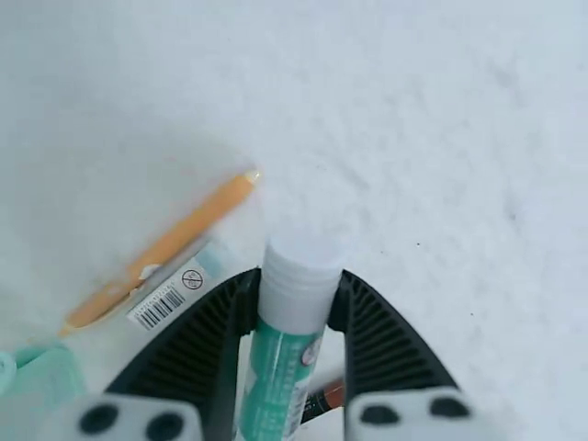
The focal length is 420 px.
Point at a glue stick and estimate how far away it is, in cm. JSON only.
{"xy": [303, 262], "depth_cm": 11.7}
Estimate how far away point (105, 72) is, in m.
0.19
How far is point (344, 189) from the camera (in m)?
0.19
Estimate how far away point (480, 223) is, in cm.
19.3
